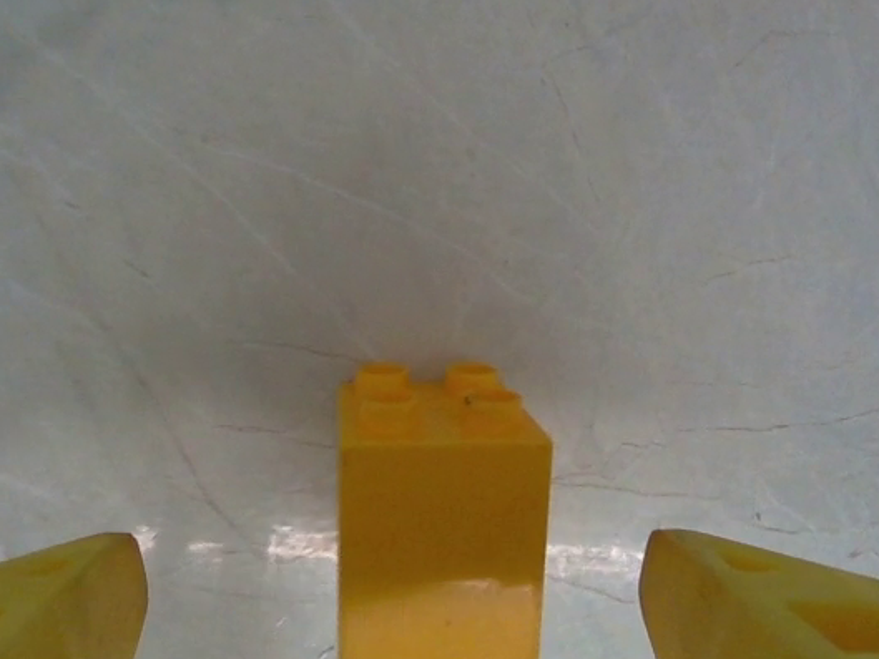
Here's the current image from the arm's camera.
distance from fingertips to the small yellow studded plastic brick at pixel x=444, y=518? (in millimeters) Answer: about 10 millimeters
